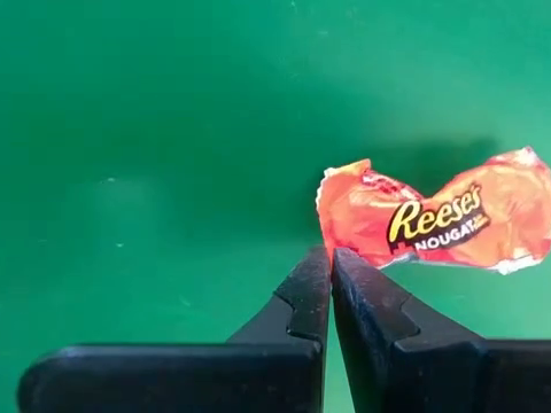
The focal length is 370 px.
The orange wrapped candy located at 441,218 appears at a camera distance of 10.8cm.
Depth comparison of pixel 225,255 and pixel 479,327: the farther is pixel 479,327.
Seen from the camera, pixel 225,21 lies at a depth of 9.4cm.
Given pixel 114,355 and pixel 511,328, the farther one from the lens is pixel 511,328.
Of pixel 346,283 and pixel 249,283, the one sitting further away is pixel 249,283.
